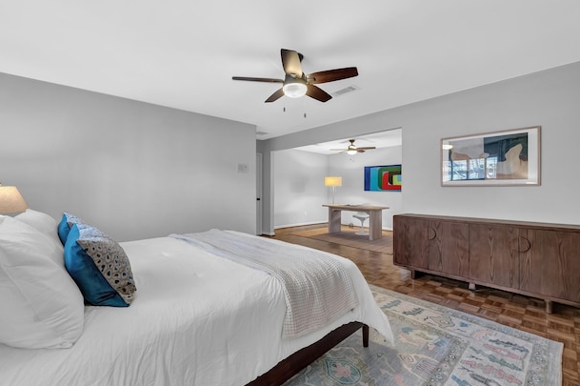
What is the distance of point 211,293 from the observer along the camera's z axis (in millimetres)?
1386

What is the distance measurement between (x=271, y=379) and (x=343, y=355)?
2.43ft

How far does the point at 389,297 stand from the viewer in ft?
9.62

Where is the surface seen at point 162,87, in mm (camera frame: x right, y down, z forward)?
(-1594, -1322, 3244)

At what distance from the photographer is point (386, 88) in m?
3.30

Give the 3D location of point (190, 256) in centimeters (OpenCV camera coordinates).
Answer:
(-81, 52, 213)

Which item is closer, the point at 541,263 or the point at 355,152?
the point at 541,263

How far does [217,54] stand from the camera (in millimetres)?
2469

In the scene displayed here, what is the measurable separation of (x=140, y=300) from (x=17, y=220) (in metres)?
0.93

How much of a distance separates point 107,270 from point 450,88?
3975 mm

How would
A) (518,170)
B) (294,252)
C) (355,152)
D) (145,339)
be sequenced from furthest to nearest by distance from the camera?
(355,152)
(518,170)
(294,252)
(145,339)

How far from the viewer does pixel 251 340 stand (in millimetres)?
1319

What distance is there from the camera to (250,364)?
4.24 ft

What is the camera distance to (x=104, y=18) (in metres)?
1.95

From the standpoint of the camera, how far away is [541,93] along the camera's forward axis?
2871 millimetres

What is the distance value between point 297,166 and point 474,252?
5.74 m

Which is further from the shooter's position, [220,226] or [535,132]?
[220,226]

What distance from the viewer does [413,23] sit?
2.02 m

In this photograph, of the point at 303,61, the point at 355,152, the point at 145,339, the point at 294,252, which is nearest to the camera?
the point at 145,339

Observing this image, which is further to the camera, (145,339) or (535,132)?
(535,132)

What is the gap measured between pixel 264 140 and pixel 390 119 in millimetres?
3387

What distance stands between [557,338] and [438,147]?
2.37 m

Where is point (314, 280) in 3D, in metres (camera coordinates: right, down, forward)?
(0.16, 0.56, 1.68)
